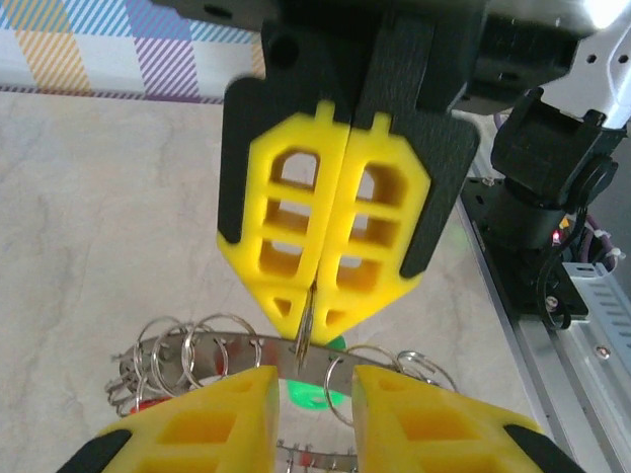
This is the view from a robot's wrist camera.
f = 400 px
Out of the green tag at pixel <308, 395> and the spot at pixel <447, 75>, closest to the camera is the spot at pixel <447, 75>.
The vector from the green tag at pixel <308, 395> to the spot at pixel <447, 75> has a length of 9 centimeters.
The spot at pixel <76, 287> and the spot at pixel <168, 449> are 34 centimeters apart.
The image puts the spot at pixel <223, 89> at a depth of 64 centimeters.
